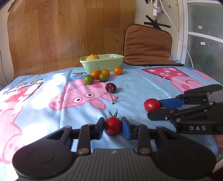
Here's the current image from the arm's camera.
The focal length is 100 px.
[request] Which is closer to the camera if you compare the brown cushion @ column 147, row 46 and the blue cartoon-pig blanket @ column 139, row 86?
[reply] When the brown cushion @ column 147, row 46 and the blue cartoon-pig blanket @ column 139, row 86 are compared by distance to the camera, the closer is the blue cartoon-pig blanket.
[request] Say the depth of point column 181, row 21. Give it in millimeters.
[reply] The z-distance from the camera to point column 181, row 21 is 513 millimeters.
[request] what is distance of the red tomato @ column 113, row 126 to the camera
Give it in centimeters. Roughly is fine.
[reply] The distance from the camera to the red tomato @ column 113, row 126 is 14 centimeters.
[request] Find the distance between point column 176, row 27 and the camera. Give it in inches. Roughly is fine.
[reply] Point column 176, row 27 lies at roughly 22 inches from the camera.
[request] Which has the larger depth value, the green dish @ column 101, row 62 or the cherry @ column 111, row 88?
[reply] Between the green dish @ column 101, row 62 and the cherry @ column 111, row 88, the greater distance from the camera belongs to the green dish.
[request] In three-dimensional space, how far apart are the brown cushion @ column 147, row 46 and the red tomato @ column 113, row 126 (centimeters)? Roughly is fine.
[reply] Measured in 3D, the distance from the brown cushion @ column 147, row 46 to the red tomato @ column 113, row 126 is 59 centimeters.
